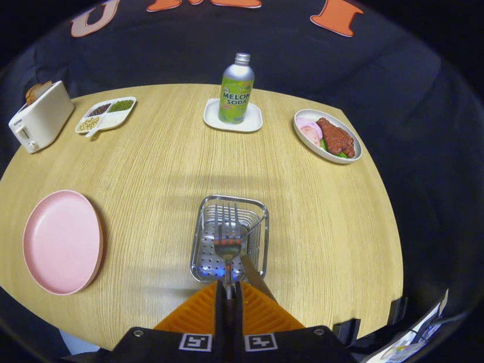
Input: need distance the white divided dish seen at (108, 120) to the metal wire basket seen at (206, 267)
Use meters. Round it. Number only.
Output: 0.45
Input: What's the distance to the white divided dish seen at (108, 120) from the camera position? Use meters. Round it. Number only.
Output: 0.36
